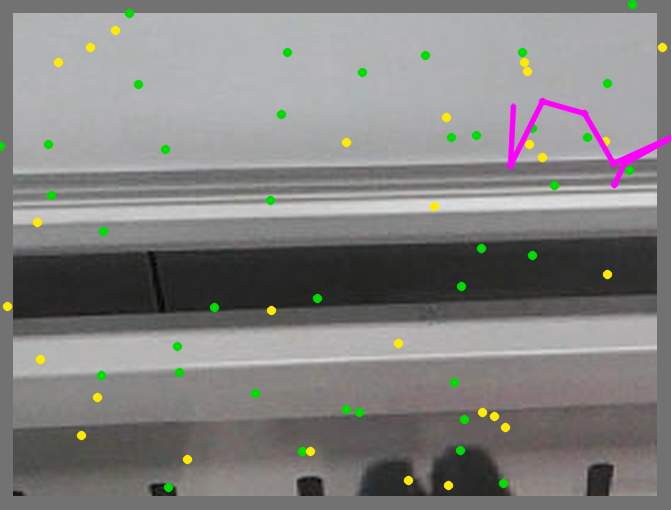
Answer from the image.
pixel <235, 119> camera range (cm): 24.2
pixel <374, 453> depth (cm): 32.1
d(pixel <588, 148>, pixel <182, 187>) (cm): 8.6
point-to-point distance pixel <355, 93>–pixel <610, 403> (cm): 11.1
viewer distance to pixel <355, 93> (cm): 23.7
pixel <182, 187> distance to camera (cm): 25.1
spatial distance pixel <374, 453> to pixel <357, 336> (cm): 4.9
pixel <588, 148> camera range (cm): 24.5
